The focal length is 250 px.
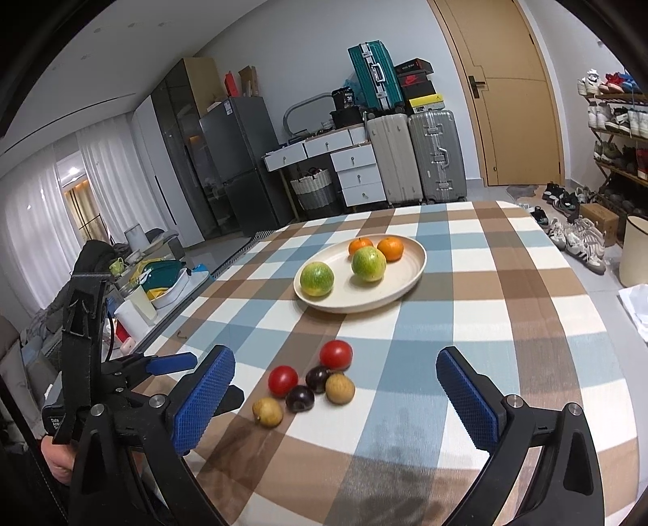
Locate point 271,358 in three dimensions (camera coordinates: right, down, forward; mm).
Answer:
(-77, 94, 282)

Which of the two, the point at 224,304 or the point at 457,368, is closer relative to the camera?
the point at 457,368

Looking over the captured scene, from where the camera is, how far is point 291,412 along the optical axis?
0.690 ft

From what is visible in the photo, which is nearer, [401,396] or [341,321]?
[401,396]

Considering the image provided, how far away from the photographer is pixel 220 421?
21.4cm

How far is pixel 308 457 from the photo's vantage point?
166 millimetres

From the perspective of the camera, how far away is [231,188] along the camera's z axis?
2.27 m

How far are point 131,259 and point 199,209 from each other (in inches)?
69.80

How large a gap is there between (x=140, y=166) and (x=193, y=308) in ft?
12.24

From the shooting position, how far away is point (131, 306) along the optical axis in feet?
1.96

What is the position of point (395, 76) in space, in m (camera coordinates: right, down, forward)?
(0.448, -1.538, 1.361)

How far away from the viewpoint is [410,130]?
151.1cm

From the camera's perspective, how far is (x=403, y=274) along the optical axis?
13.61 inches

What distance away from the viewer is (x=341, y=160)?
5.965 ft

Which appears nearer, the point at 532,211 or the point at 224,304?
the point at 224,304

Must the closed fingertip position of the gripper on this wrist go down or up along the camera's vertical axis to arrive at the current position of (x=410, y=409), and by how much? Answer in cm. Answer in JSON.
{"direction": "down", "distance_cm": 7.1}

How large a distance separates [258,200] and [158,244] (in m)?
1.20

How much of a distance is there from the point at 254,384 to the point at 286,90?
105.85 inches

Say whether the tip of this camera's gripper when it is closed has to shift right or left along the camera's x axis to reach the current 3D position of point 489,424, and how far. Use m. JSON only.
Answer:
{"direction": "right", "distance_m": 0.049}

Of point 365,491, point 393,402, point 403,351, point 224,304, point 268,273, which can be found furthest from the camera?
point 268,273

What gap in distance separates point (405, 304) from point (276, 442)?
0.699ft

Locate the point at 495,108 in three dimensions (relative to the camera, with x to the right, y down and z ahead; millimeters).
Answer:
(1414, -1519, 1452)

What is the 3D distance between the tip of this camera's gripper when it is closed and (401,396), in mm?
109

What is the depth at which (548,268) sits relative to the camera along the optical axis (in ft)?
0.83

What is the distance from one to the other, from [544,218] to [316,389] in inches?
59.59

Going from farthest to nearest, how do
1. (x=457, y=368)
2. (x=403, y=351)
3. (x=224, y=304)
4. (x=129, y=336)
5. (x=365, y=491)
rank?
(x=129, y=336), (x=224, y=304), (x=403, y=351), (x=365, y=491), (x=457, y=368)

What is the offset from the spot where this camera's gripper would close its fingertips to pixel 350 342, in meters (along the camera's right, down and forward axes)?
(0.015, 0.033, 0.141)
